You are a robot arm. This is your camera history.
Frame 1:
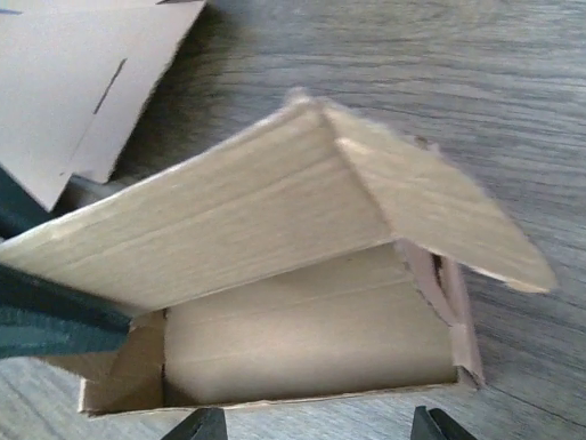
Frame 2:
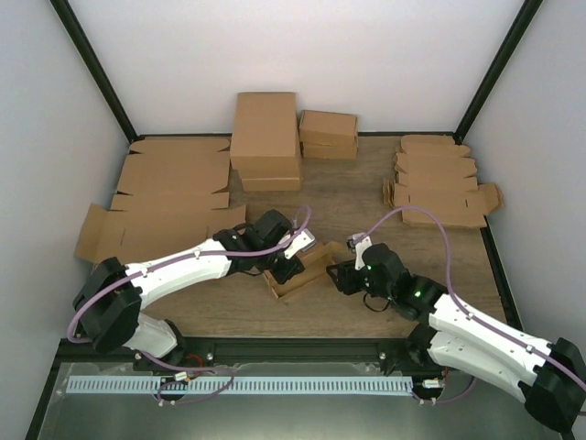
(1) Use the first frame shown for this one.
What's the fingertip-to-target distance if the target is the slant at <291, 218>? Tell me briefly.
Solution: Roughly 47mm.
